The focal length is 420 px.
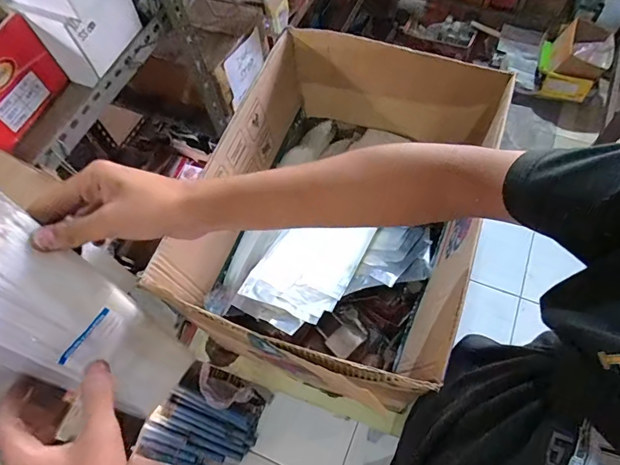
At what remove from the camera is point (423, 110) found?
2.264 feet

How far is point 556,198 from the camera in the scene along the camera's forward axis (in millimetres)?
289

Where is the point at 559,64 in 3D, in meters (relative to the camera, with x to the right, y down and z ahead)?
(1.077, -0.726, 1.743)

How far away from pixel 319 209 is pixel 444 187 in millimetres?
114

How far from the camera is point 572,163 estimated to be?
293mm

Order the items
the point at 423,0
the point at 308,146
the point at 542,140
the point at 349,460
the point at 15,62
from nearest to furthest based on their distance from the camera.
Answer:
1. the point at 15,62
2. the point at 308,146
3. the point at 349,460
4. the point at 542,140
5. the point at 423,0

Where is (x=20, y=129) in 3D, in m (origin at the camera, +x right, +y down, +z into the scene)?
(-0.370, -0.133, 0.566)

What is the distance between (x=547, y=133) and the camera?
177.5 centimetres

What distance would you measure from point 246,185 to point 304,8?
0.893m

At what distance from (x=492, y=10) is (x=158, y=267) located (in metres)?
2.102

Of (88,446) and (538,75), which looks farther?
(538,75)

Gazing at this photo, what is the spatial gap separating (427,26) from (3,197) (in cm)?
211.6

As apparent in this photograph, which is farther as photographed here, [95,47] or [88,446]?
[95,47]

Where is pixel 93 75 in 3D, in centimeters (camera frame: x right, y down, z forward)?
(-29.0, -21.2, 58.7)

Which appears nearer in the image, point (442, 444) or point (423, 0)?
point (442, 444)

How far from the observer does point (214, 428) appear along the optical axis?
131.5cm

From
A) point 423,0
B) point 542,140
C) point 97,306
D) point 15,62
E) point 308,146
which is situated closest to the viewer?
point 97,306

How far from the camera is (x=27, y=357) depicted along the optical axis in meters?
0.375

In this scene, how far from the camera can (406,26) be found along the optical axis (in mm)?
1995

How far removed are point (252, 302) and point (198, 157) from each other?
740 mm

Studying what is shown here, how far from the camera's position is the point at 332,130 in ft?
2.686

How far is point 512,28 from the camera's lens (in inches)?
75.75

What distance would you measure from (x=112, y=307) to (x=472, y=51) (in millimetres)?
2107
